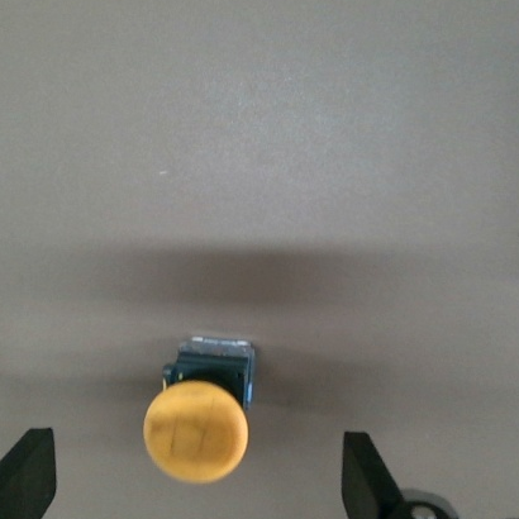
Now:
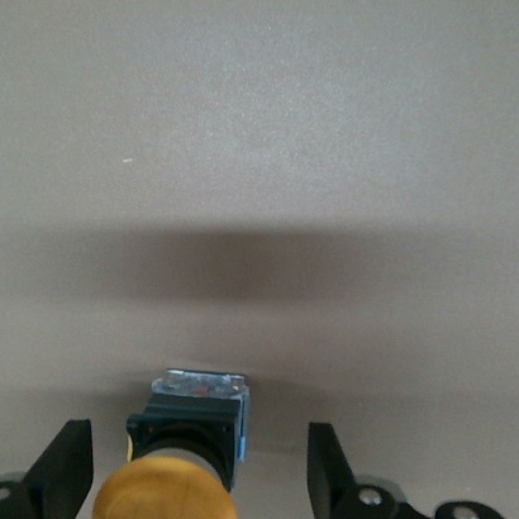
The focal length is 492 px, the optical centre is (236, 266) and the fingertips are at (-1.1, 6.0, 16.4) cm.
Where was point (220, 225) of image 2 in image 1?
[234, 224]
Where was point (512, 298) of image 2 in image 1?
[461, 283]
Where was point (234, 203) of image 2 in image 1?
[245, 206]
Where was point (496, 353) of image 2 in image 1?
[450, 328]
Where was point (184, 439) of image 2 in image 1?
[207, 377]
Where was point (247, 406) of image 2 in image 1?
[253, 363]
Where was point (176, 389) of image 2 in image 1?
[198, 349]
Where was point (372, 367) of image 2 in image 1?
[352, 339]
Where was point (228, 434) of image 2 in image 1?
[239, 379]
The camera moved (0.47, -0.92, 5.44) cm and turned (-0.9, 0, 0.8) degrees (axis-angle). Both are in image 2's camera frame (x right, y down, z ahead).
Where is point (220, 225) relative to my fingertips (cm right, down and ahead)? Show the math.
Same point in image 1: (234, 224)
Lens distortion: small
Without the rotation = (234, 224) rotated by (0.9, 0, -0.8) degrees = (233, 216)
Disparity in x = 233 − 220 = 13 px
Pixels from centre = 233 − 236 = -3 px
Depth = (focal length × move right − pixels from centre × move ahead) / disparity = (492 × 0.47 − (-3) × 5.44) / 13 = (231.24 − (-16.32)) / 13 = 247.56 / 13 = 19.0 cm
Right of the camera = (x − centre x) × depth / focal length = (220 − 236) × 19.0 / 492 = -0.6 cm
Down from the camera = (y − centre y) × depth / focal length = (225 − 266) × 19.0 / 492 = -1.6 cm
From the fingertips = (right, down, depth) − fingertips = (-0.6, -1.6, 19.0) − (-1.1, 6.0, 16.4) = (0.5, -7.6, 2.6) cm
Between the fingers? no
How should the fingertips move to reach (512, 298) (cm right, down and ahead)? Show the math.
Same point in image 1: (461, 283)
Lens distortion: small
Without the rotation = (461, 283) rotated by (0.9, 0, -0.8) degrees = (461, 272)
Disparity in x = 461 − 512 = -51 px
Pixels from centre = 461 − 236 = 225 px
Depth = (focal length × move right − pixels from centre × move ahead) / disparity = (492 × 0.47 − 225 × 5.44) / (-51) = (231.24 − 1224) / (-51) = -992.76 / (-51) = 19.5 cm
Right of the camera = (x − centre x) × depth / focal length = (512 − 236) × 19.5 / 492 = 10.9 cm
Down from the camera = (y − centre y) × depth / focal length = (298 − 266) × 19.5 / 492 = 1.3 cm
From the fingertips = (right, down, depth) − fingertips = (10.9, 1.3, 19.5) − (-1.1, 6.0, 16.4) = (12.0, -4.7, 3.1) cm
Between the fingers? no
